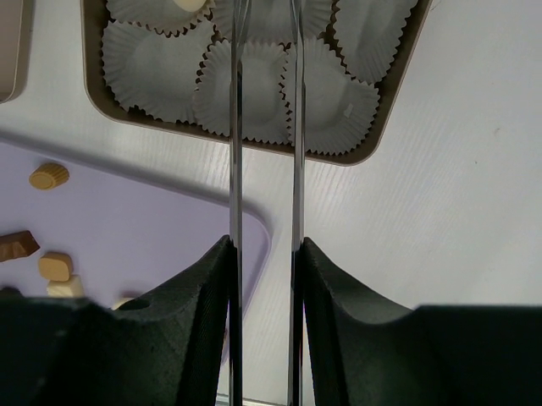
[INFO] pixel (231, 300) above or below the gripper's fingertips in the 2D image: Below.
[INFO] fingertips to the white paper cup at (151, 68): 17 centimetres.
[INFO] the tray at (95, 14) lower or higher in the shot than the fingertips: Higher.
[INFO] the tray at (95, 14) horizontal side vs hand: Left.
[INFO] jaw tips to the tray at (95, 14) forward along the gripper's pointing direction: 12 centimetres.
